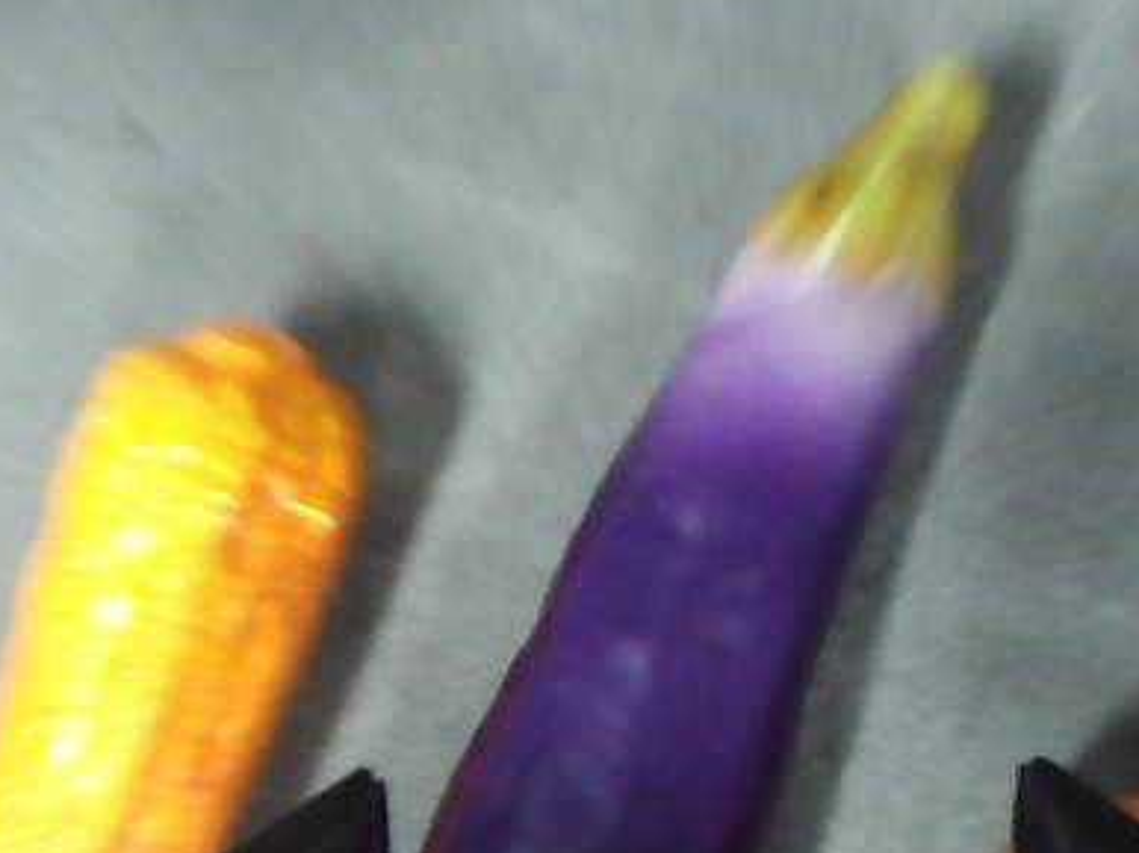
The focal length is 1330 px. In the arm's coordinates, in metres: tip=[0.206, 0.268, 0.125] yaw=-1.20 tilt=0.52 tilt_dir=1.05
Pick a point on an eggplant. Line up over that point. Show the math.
Eggplant: at (677, 644)
Going straight down, the gripper lands at: (909, 688)
Error right in the picture ≈ -0.023 m
Error up in the picture ≈ 0.010 m
Picture right, in the arm's axes = (cos(yaw), sin(yaw)) = (cos(-1.20), sin(-1.20)) = (0.362, -0.932)
Picture up, in the arm's axes = (-sin(yaw), cos(yaw)) = (0.932, 0.362)
Move = error right · picture right + error up · picture up = -0.023 · (0.362, -0.932) + 0.010 · (0.932, 0.362) = (0.001, 0.025) m
Target = tip + move = (0.206, 0.268) + (0.001, 0.025) = (0.207, 0.293) m
Length of the move = √(0.001² + 0.025²) = 0.025 m
Lined up already (within 0.02 m)? 0.025 ≥ 0.02, so no
